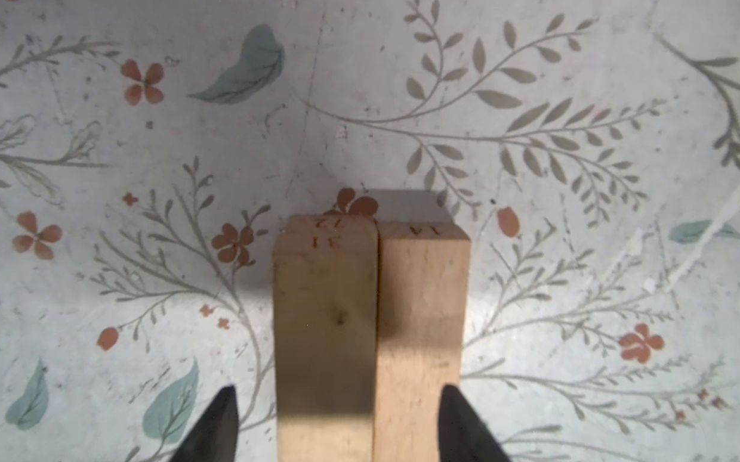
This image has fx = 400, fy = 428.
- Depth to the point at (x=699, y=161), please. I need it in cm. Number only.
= 12.8
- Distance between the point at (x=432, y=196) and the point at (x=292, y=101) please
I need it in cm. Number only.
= 4.9
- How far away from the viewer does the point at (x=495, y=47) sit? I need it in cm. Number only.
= 11.1
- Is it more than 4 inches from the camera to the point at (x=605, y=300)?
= Yes
